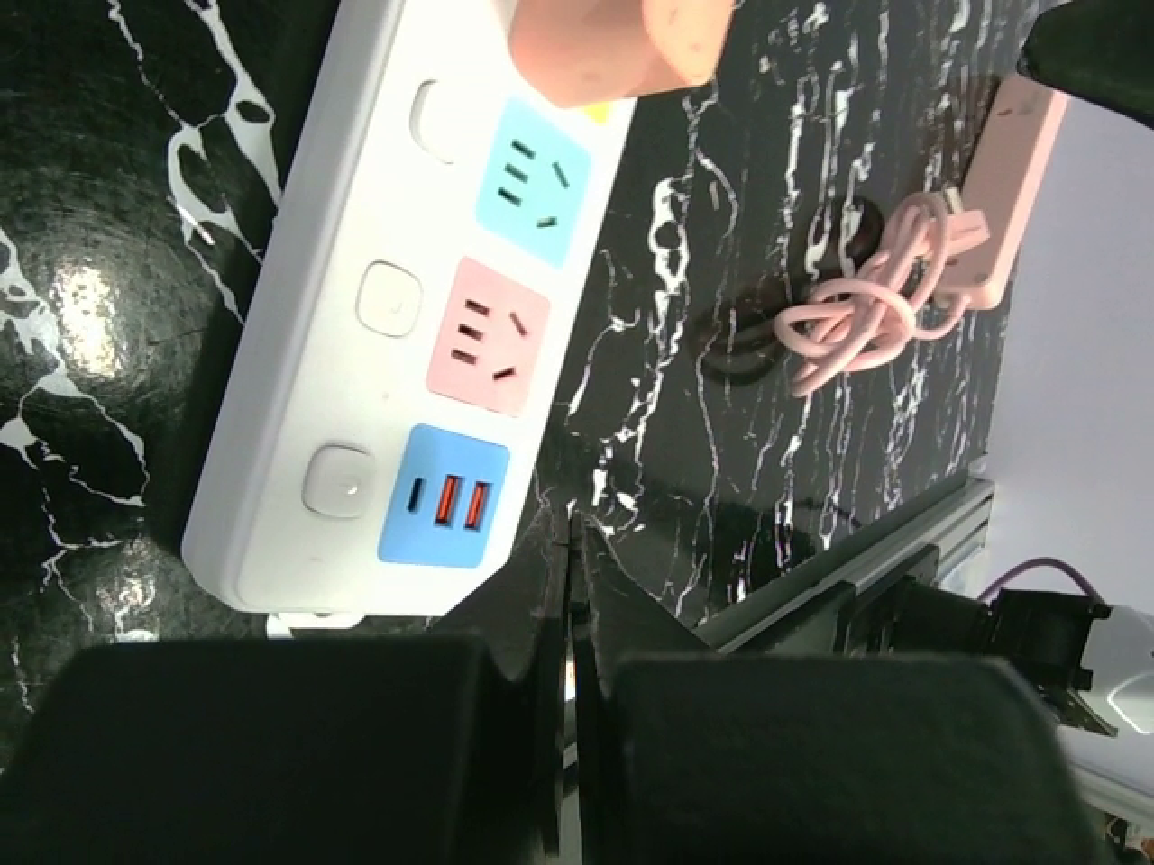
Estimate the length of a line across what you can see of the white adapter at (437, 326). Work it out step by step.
True size ≈ 7.9 cm
Edges: (260, 275), (561, 363)
Apparent size = √((561 - 260)² + (363 - 275)²) = 314 px
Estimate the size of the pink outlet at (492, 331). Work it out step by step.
True size ≈ 3.3 cm
Edges: (471, 403), (508, 280)
Apparent size = √((508 - 471)² + (403 - 280)²) = 128 px
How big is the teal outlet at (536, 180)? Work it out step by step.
True size ≈ 3.3 cm
Edges: (517, 244), (553, 125)
Apparent size = √((553 - 517)² + (244 - 125)²) = 124 px
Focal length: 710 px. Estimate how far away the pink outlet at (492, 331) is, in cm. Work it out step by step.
Depth = focal length · true size / apparent size = 710 · 3.3 / 128 = 18.3 cm
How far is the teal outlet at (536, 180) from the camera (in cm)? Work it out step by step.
Depth = focal length · true size / apparent size = 710 · 3.3 / 124 = 18.9 cm
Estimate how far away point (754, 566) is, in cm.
37.9
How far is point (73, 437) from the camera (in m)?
0.142
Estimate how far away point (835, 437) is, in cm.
42.7
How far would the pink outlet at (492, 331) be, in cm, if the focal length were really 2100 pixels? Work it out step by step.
Depth = focal length · true size / apparent size = 2100 · 3.3 / 128 = 54.1 cm
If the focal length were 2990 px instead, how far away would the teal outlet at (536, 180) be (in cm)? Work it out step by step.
Depth = focal length · true size / apparent size = 2990 · 3.3 / 124 = 79.6 cm
